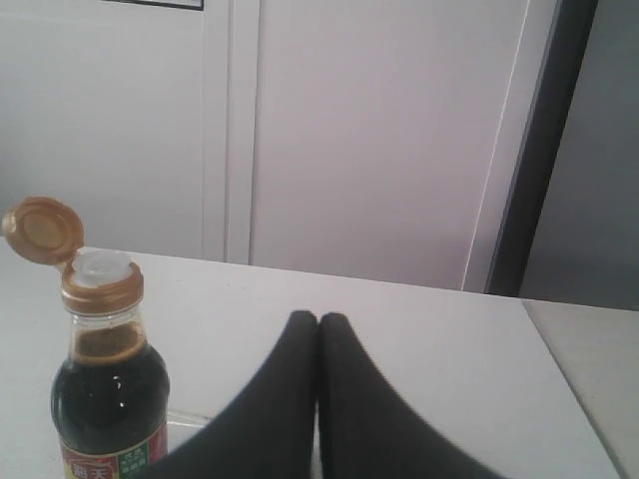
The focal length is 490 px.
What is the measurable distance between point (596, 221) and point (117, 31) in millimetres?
1063

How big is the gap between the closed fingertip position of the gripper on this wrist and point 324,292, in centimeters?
60.9

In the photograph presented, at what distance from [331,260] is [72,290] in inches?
37.18

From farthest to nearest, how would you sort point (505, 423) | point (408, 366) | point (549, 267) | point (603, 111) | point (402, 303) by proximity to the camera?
point (549, 267) > point (603, 111) > point (402, 303) > point (408, 366) > point (505, 423)

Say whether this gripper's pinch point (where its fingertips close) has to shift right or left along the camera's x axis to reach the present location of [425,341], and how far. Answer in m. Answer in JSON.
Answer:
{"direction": "right", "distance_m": 0.137}

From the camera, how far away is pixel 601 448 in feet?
1.570

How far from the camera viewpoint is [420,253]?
113.9 centimetres

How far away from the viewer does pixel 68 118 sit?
1.151 m

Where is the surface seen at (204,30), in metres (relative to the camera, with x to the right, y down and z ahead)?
(-0.241, -0.396, 1.047)

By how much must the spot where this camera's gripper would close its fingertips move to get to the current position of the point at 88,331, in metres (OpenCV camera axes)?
(-0.124, 0.030, 0.149)

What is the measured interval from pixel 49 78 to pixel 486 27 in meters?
0.950

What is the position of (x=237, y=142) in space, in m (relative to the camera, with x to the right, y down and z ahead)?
(-0.185, -0.173, 1.126)

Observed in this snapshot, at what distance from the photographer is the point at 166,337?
60.0 centimetres

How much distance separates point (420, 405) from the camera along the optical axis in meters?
0.519

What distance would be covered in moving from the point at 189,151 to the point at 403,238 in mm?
537

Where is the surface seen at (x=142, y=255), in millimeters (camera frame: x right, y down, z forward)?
(-285, 62, 801)

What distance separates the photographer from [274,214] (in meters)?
1.173

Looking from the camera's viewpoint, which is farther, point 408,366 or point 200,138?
point 200,138

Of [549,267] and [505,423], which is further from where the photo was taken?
[549,267]

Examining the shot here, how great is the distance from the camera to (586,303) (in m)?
1.033

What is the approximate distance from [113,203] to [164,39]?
417 millimetres

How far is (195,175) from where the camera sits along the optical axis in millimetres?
1167

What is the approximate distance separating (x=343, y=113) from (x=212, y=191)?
36.7 centimetres

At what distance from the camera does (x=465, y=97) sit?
1016 mm

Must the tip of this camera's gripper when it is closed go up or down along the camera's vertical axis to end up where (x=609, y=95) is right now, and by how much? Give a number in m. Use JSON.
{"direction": "up", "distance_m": 0.253}

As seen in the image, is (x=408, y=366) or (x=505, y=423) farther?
(x=408, y=366)

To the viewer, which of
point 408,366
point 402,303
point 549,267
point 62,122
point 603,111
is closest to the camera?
point 408,366
